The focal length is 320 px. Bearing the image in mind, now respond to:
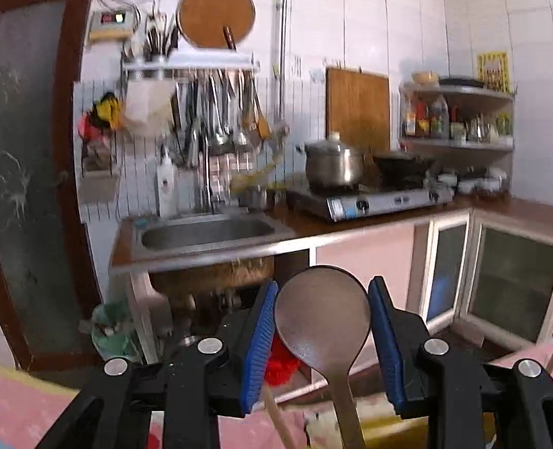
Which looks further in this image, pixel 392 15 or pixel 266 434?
pixel 392 15

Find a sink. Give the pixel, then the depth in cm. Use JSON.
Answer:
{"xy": [206, 234], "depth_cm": 107.2}

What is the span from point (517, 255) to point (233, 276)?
121.8 cm

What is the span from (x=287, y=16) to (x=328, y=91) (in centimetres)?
44.9

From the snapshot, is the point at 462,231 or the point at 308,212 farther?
the point at 462,231

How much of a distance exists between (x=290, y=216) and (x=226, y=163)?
0.378 metres

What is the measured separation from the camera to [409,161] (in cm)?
129.4

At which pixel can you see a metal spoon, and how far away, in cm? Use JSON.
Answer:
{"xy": [322, 319], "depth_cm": 11.7}

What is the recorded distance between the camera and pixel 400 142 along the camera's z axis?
1.764 metres

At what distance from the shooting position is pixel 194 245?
96.7cm

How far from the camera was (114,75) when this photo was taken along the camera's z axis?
111.1 centimetres

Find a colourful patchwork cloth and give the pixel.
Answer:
(38, 422)

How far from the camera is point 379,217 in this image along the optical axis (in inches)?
45.79

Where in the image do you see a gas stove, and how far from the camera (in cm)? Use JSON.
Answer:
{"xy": [373, 198], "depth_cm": 116.0}

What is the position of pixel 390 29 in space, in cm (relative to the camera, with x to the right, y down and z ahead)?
(66.3, -119.6, 158.5)

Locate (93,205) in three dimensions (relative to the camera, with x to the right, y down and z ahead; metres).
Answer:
(-0.800, -0.070, 1.214)

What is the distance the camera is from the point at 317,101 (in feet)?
4.936

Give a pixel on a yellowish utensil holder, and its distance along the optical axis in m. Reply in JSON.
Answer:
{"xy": [399, 443], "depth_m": 0.134}

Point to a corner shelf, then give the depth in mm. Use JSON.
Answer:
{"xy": [461, 113], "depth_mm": 1627}

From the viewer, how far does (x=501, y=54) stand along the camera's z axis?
1.426 meters

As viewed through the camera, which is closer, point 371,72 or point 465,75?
point 371,72

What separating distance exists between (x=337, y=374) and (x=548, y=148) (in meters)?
1.989

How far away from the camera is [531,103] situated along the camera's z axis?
1.331 meters
